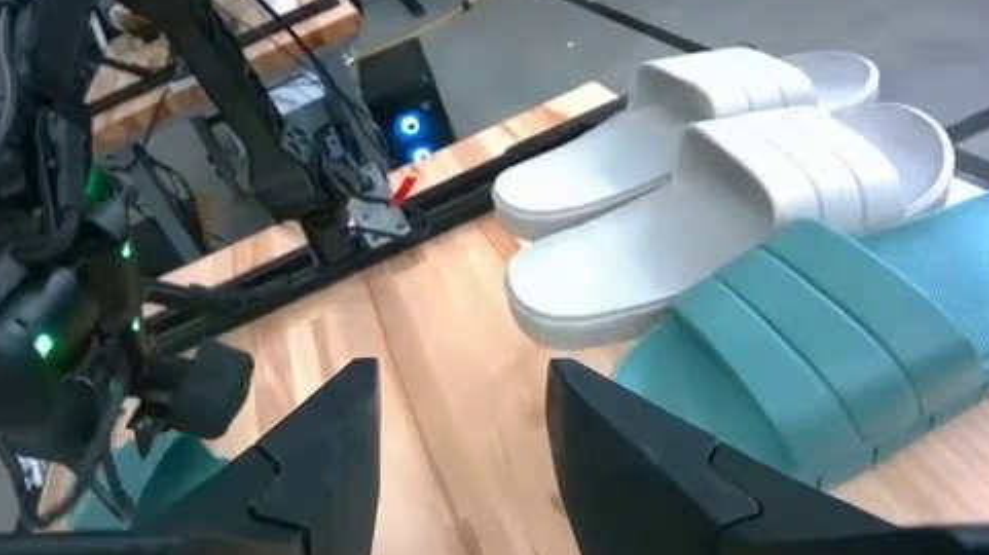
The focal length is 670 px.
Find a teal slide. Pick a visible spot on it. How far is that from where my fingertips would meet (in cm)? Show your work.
Where the fingertips would meet: pixel (481, 383), depth ~ 10.9 cm
Teal slide: pixel (846, 336), depth ~ 25.3 cm
Forward = object depth - fingertip depth = 25.3 - 10.9 = 14.4 cm
Right of the fingertips ~ 15.3 cm
Down from the fingertips ~ 0.7 cm
Straight-line distance = sqrt(forward**2 + right**2 + down**2) = sqrt(14.4**2 + 15.3**2 + 0.7**2) = 21.0 cm
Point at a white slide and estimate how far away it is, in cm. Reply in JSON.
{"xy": [846, 169], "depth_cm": 33.3}
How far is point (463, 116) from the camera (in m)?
2.895
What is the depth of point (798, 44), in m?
2.471
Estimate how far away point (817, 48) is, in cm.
240.8
